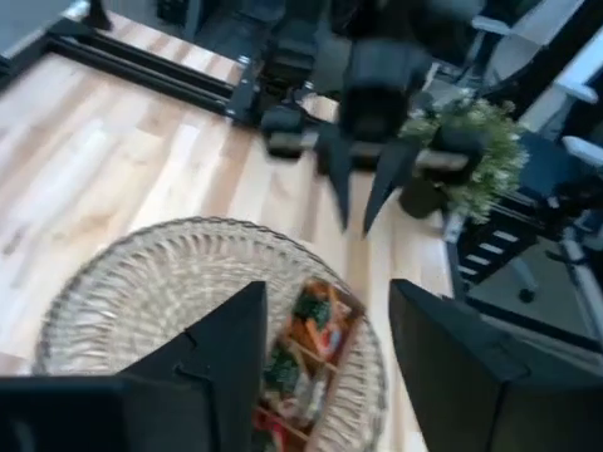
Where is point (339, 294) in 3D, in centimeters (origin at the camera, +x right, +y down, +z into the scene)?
(5.1, 9.1, 54.0)

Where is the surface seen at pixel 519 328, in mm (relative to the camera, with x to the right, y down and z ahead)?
(1047, 492, 1954)

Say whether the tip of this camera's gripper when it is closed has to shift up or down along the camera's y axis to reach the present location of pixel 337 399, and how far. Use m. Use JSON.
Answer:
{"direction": "down", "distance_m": 0.178}

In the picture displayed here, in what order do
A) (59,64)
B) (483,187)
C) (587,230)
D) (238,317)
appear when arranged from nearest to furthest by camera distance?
(238,317), (483,187), (59,64), (587,230)

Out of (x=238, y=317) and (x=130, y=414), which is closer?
(x=130, y=414)

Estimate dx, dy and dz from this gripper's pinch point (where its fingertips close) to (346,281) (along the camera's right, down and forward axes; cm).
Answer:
(5.5, 6.0, 47.2)

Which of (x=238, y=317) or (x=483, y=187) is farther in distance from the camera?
(x=483, y=187)

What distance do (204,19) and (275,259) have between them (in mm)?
2127

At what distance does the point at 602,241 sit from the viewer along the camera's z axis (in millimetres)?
1724

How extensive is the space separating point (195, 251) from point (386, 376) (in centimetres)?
28.6

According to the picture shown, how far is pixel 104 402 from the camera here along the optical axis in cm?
3.4

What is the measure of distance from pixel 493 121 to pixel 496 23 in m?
2.028

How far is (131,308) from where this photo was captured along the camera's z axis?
44.0 cm

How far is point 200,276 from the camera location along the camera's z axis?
19.50 inches

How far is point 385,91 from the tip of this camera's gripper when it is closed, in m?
0.259

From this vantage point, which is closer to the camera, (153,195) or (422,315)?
(422,315)

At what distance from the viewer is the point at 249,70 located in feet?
2.623

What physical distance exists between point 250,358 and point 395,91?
0.290 m

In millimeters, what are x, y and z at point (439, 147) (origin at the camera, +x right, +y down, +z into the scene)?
(119, -68, 355)

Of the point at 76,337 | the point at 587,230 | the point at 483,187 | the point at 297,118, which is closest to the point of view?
the point at 297,118

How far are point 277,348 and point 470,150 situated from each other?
26.6cm

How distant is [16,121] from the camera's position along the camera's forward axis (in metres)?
0.553

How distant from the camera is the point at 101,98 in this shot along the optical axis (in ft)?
2.103

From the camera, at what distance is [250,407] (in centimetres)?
8.6

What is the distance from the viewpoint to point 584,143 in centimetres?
143.7

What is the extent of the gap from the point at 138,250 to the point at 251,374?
1.456ft

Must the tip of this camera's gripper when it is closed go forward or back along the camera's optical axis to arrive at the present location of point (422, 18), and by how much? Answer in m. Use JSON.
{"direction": "forward", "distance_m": 0.223}
